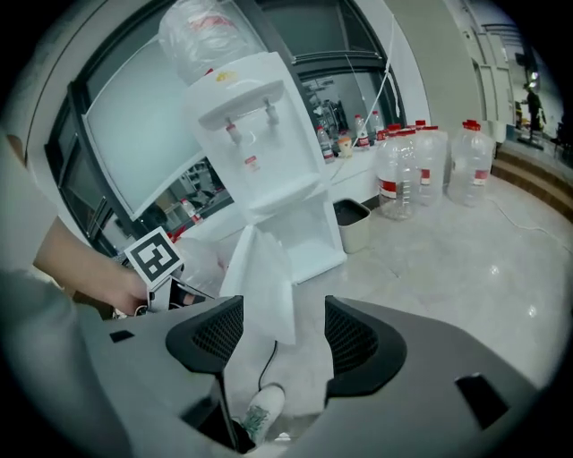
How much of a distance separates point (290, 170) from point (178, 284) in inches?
15.58

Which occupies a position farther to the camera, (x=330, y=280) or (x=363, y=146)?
(x=363, y=146)

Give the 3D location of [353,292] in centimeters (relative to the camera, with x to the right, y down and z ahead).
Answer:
(28.3, 26.6, 50.6)

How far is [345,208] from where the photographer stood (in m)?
0.751

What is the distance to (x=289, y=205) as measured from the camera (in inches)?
16.43

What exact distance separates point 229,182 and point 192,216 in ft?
2.290

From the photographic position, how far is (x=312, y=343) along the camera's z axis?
1.348ft

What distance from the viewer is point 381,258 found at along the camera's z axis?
1.840 feet

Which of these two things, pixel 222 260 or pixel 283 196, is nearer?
pixel 283 196

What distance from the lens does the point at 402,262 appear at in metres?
0.490

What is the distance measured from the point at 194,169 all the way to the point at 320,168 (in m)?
1.003

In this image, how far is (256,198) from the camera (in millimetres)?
419

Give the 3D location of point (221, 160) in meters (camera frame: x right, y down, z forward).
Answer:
(-0.179, -0.191, 0.332)

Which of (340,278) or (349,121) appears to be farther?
(349,121)

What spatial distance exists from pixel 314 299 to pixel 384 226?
1.877 ft

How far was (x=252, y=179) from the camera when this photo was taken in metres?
0.391

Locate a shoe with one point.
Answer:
[260,417]

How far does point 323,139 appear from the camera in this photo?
27.01 inches
